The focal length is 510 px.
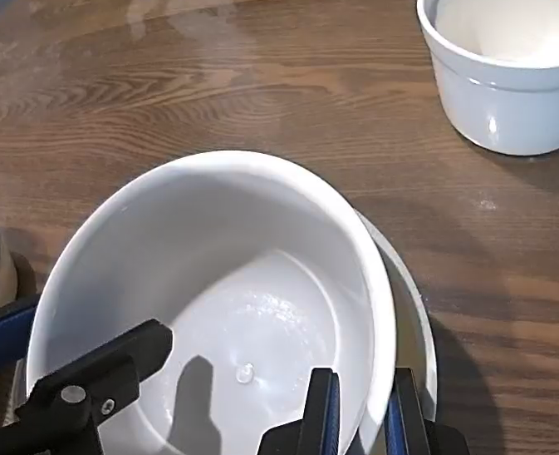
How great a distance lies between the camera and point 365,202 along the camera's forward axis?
221 millimetres

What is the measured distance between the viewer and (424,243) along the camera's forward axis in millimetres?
201

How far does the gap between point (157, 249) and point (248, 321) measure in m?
0.040

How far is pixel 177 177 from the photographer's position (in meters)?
0.161

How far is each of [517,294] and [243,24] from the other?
0.824 ft

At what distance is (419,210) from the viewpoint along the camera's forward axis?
0.689 feet

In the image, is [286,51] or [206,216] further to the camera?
[286,51]

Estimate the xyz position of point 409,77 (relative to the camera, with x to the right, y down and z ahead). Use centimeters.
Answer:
(6.6, -7.9, 25.4)

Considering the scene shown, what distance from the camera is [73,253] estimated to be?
160 millimetres

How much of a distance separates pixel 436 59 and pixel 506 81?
0.033m

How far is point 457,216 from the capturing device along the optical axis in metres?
0.203

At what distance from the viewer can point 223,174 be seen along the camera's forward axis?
15.7cm

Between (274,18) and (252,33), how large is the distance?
1.8 centimetres

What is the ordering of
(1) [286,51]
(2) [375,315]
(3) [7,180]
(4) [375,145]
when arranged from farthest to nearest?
(3) [7,180], (1) [286,51], (4) [375,145], (2) [375,315]

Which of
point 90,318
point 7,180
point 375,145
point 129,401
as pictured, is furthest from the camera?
point 7,180

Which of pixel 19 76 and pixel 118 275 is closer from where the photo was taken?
pixel 118 275

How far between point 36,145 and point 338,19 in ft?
0.732

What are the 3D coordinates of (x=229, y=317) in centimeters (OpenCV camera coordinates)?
(-1.8, 3.1, 17.8)

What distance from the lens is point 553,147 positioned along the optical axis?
0.195m

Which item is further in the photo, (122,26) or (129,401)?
(122,26)

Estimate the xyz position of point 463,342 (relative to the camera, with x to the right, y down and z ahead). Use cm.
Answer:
(6.7, 4.2, 17.5)

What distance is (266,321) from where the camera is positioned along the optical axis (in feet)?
0.563

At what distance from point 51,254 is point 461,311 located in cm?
21.8
